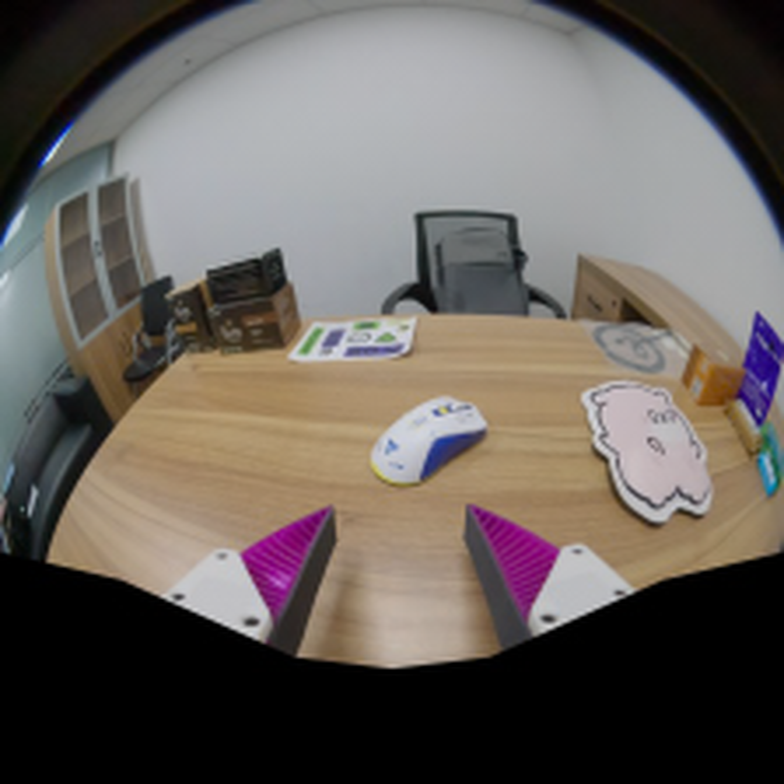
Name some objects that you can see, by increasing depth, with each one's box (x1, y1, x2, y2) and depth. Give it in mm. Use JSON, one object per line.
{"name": "white blue computer mouse", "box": [371, 396, 486, 486], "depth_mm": 273}
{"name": "brown cardboard box", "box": [168, 280, 217, 354], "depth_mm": 487}
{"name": "brown cardboard box", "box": [206, 284, 301, 354], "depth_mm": 492}
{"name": "white sticker sheet", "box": [287, 318, 416, 364], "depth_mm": 508}
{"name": "black mesh office chair", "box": [382, 210, 567, 318], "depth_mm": 1012}
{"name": "black mesh office chair", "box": [122, 276, 186, 392], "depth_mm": 1598}

